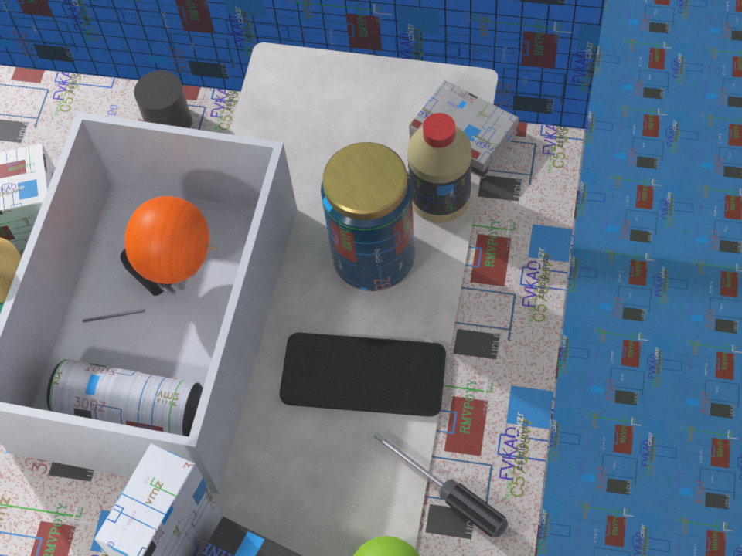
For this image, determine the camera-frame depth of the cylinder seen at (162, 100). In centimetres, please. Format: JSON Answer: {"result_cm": 129.2}
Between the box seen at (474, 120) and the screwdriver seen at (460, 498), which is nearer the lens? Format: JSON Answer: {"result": "screwdriver"}
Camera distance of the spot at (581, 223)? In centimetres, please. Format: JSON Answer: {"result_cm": 223.5}
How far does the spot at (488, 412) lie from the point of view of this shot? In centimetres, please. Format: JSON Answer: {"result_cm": 117.8}
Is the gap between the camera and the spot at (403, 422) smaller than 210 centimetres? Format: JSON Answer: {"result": true}
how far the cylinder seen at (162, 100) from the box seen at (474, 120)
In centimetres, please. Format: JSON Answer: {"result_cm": 31.3}
